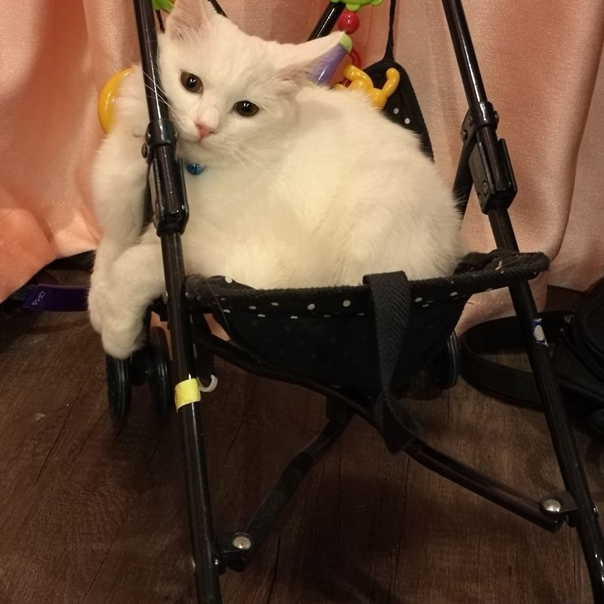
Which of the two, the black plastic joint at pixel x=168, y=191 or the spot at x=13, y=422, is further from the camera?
The spot at x=13, y=422.
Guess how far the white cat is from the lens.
82.1 cm.
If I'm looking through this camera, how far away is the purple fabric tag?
109.5 cm.
